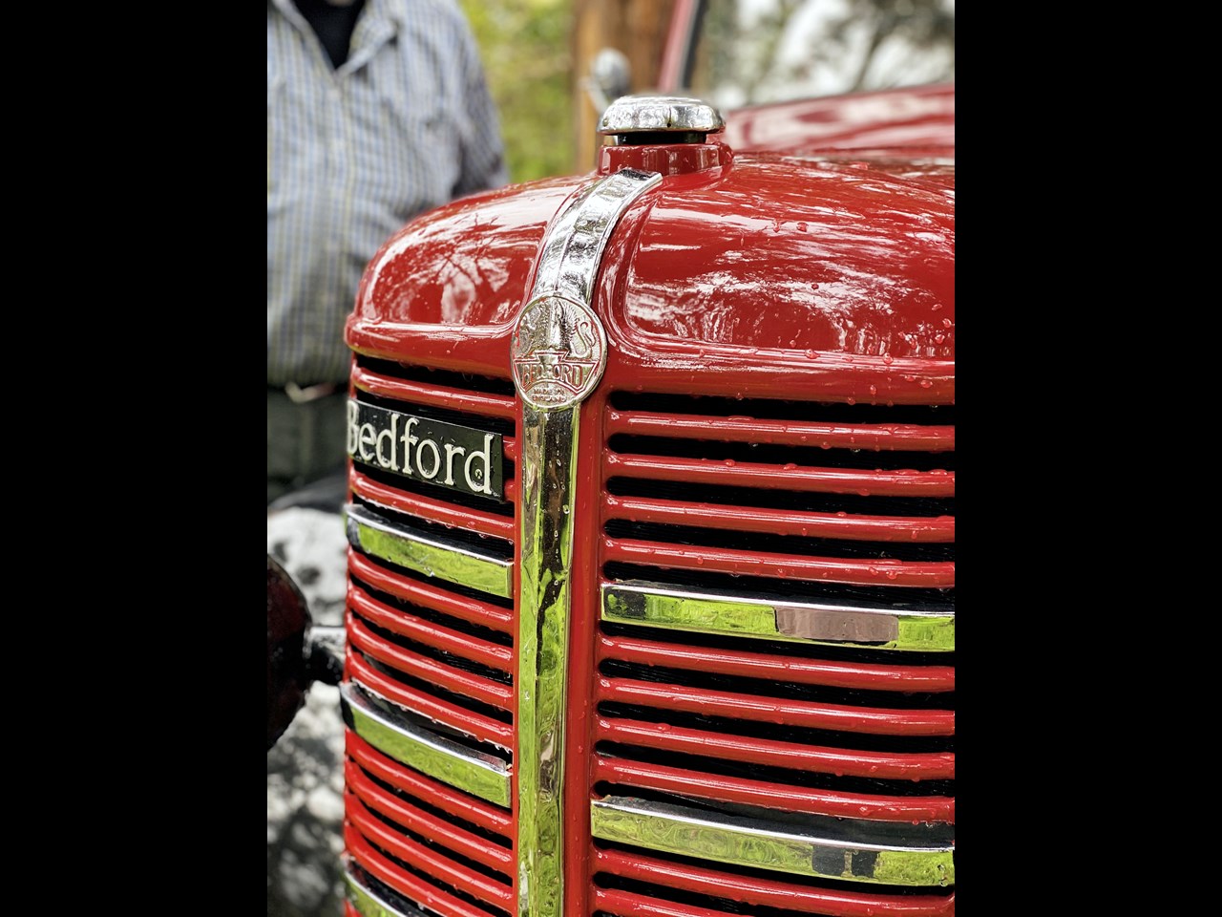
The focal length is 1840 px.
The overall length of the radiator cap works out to 3.0 in.
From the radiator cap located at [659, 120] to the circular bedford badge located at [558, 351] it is 6.9 in.
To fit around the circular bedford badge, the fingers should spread 2.5 in.
